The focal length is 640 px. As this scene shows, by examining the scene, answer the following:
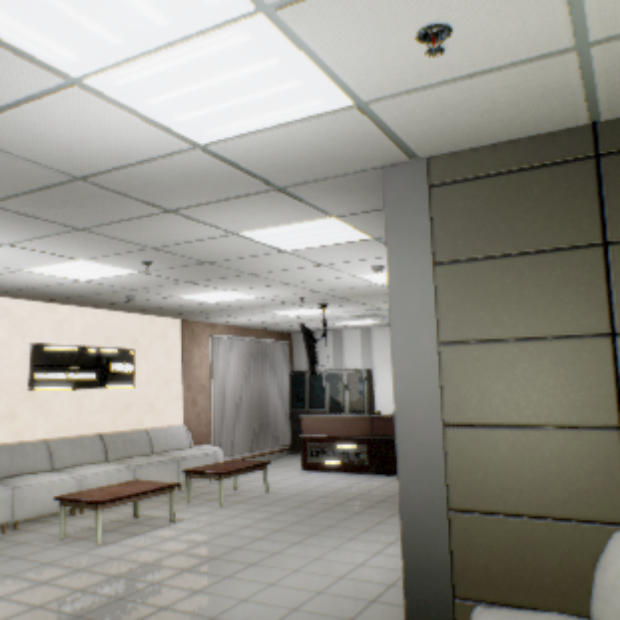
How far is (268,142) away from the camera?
12.3 feet

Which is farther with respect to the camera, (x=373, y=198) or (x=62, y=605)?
(x=62, y=605)

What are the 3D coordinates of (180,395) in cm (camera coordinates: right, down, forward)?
(-276, 180, 1306)

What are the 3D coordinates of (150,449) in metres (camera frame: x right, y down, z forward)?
(-3.03, 2.61, 11.62)

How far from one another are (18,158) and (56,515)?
7051mm

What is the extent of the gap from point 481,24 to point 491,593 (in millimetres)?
3015

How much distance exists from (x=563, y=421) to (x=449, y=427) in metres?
0.62

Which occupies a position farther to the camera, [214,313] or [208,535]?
[214,313]

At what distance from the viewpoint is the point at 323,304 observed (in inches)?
453

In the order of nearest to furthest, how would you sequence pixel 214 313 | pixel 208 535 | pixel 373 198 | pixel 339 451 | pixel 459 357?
pixel 459 357, pixel 373 198, pixel 208 535, pixel 214 313, pixel 339 451

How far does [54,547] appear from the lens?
732 centimetres

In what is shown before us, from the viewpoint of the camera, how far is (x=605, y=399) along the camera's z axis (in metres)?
3.67

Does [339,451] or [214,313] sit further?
[339,451]

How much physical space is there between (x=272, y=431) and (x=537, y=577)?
506 inches

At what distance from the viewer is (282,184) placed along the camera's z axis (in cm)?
454

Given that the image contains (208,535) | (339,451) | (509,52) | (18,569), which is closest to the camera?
(509,52)

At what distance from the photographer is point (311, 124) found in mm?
3525

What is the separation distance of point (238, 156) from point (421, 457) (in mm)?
2169

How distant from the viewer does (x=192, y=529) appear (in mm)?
8296

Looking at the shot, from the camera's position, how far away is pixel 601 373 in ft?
12.1

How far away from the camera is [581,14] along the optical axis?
2.68m

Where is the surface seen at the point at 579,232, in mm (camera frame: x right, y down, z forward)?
(1475, -433, 3794)

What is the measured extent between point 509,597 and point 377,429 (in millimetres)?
9423
